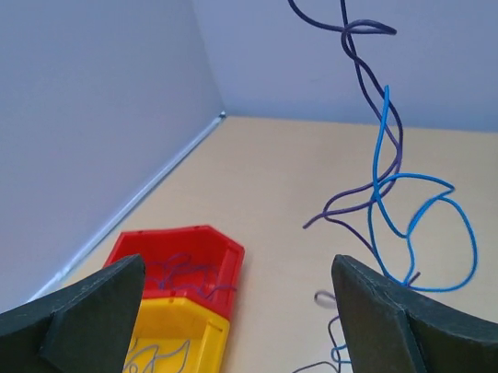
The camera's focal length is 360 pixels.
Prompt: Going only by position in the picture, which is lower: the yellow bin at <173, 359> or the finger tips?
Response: the yellow bin at <173, 359>

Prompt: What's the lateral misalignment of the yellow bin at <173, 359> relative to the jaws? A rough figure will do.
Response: 9 cm to the left

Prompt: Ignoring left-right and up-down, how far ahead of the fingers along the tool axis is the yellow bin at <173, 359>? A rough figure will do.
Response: 7 cm

